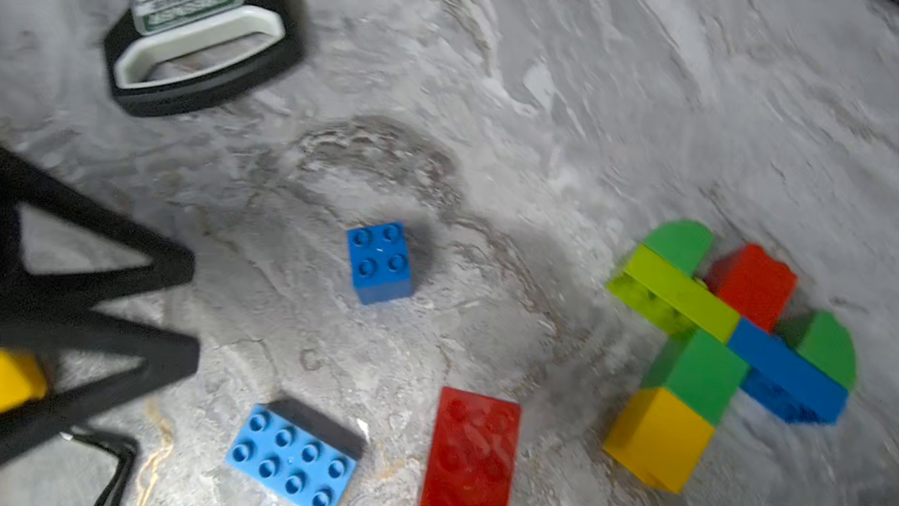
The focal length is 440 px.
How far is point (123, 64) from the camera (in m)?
0.288
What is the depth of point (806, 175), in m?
0.296
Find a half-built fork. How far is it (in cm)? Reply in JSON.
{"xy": [727, 334], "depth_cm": 23.8}
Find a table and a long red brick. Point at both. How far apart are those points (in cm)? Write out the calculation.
Table: pixel (707, 86), depth: about 31.0 cm
Long red brick: pixel (466, 491), depth: about 15.7 cm
Difference in the image plane: about 27.4 cm
Depth difference = 31.0 - 15.7 = 15.3 cm
Straight-line distance = sqrt(difference in the image plane^2 + depth difference^2) = sqrt(27.4^2 + 15.3^2) = 31.4 cm
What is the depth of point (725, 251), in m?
0.283
